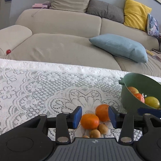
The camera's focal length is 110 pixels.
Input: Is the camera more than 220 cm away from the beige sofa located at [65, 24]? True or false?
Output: False.
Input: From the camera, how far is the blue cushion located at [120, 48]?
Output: Around 70.0 cm.
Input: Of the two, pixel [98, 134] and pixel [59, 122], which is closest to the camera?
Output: Pixel [59, 122].
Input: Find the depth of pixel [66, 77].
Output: Around 42.1 cm.
